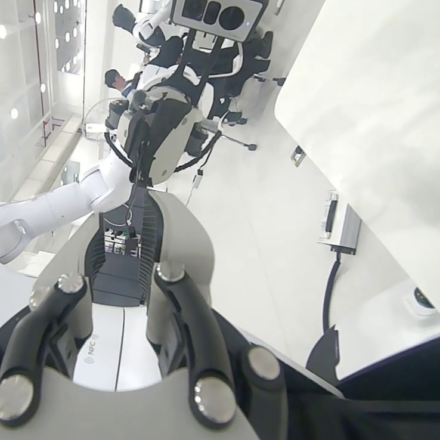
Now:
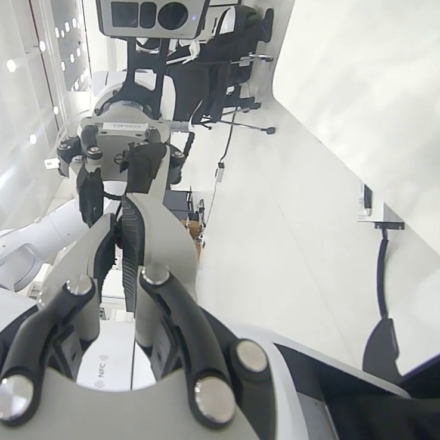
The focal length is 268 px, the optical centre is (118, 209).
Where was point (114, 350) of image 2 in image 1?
[104, 332]
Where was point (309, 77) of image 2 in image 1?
[313, 104]
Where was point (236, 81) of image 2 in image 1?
[228, 94]
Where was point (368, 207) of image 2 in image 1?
[328, 231]
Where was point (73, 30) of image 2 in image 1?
[72, 8]
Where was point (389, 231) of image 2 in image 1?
[342, 255]
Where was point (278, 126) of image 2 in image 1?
[259, 143]
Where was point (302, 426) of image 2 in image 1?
hidden
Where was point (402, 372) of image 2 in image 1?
[339, 376]
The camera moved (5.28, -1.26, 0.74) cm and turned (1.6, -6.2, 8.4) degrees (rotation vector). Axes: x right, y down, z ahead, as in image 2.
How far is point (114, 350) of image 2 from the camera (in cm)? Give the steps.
Same point in image 1: (104, 332)
Lens distortion: small
With the camera's turn undone = (104, 332) rotated by (-1.6, 6.2, -8.4) degrees = (152, 340)
Parallax in x = 152 - 114 = 38 px
Pixels from centre = 152 - 118 = 34 px
Depth = (focal length * move right - pixels from centre * move ahead) / parallax = (268 * 5.28 - 34 * 0.74) / 38 = (1415.04 - 25.16) / 38 = 1389.88 / 38 = 36.6 cm
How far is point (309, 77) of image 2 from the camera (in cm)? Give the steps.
Same point in image 1: (313, 104)
Lens distortion: small
With the camera's turn undone = (313, 104) rotated by (-1.6, 6.2, -8.4) degrees = (339, 72)
Parallax in x = 339 - 309 = 30 px
Pixels from centre = 339 - 118 = 221 px
Depth = (focal length * move right - pixels from centre * move ahead) / parallax = (268 * 5.28 - 221 * 0.74) / 30 = (1415.04 - 163.54) / 30 = 1251.5 / 30 = 41.7 cm
